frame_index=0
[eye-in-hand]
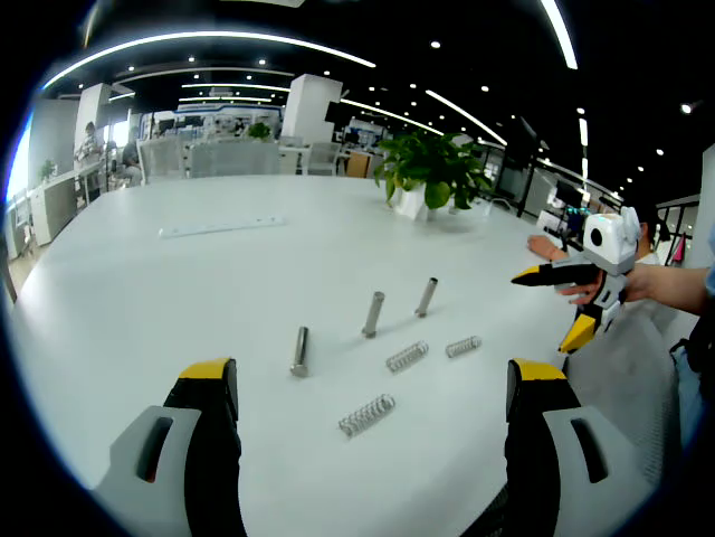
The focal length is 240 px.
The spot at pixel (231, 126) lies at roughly 4.2 metres from the camera.
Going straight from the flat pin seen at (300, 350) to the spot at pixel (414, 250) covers 0.4 metres.
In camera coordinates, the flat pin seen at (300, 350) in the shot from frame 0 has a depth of 0.2 metres.
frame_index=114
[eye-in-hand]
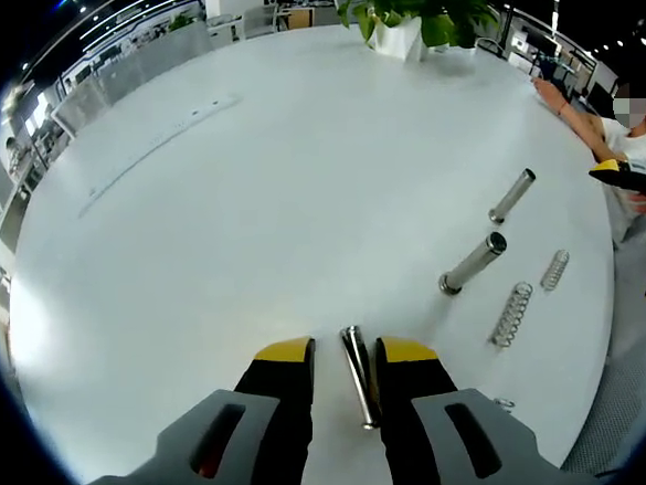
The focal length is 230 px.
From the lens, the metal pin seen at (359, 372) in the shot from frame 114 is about 0.1 metres away.
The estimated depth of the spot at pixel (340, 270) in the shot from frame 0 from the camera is 0.4 metres.
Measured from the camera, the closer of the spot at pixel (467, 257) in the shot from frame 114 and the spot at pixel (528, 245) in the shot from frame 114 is the spot at pixel (467, 257) in the shot from frame 114.
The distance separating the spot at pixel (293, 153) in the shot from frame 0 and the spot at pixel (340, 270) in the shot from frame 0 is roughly 2.9 metres.
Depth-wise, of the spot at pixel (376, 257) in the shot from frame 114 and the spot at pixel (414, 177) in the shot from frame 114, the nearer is the spot at pixel (376, 257) in the shot from frame 114.
